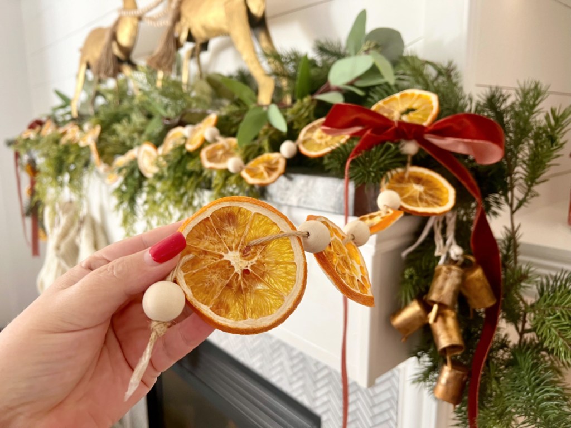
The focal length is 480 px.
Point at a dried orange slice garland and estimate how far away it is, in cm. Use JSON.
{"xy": [241, 266], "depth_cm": 25.7}
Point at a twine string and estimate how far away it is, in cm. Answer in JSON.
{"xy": [146, 356], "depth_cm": 22.1}
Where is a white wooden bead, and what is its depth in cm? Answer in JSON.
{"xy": [163, 301], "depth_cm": 22.5}
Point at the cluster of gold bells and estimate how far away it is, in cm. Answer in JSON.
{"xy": [448, 319], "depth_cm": 37.6}
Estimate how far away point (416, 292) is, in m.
0.403
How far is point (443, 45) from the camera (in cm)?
45.5
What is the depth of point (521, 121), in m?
0.385
